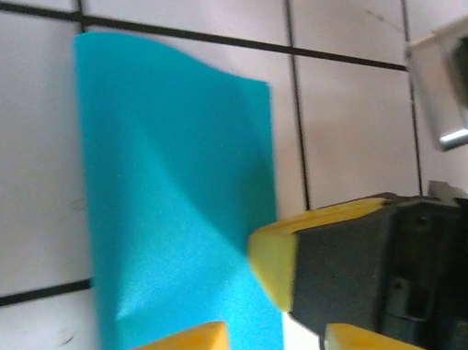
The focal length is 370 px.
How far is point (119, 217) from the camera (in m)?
0.142
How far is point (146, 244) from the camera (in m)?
0.148
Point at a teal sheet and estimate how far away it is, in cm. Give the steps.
Location: (176, 131)
Edge pixels: (91, 234), (261, 225)
Size in the image = √((261 - 91)² + (234 - 225)²) = 170 px
Actual size ≈ 7.4 cm
Distance = focal length × actual size / size in the image = 370 × 7.4 / 170 = 16.1 cm
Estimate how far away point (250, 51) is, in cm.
17.7
